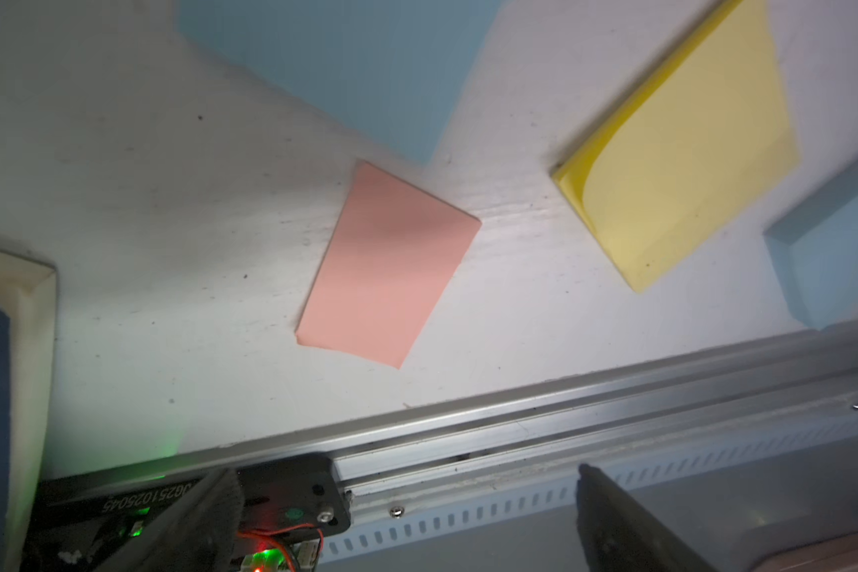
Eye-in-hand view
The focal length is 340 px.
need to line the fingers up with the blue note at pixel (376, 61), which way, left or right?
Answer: Left.
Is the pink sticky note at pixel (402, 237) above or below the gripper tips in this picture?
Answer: The pink sticky note at pixel (402, 237) appears above the gripper tips in the picture.
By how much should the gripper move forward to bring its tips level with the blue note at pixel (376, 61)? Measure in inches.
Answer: About 2.2 in along the axis.
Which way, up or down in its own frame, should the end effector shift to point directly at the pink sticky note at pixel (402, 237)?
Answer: The gripper should go up.
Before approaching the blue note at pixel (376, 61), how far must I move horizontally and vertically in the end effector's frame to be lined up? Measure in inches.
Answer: Move the gripper 0.5 in to the left and 4.0 in up.
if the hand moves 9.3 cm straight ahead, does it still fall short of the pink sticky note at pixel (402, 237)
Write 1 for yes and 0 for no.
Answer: 0
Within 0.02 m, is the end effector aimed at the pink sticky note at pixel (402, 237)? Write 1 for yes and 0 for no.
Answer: 0
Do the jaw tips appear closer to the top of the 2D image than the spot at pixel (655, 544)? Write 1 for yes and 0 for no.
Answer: 1.
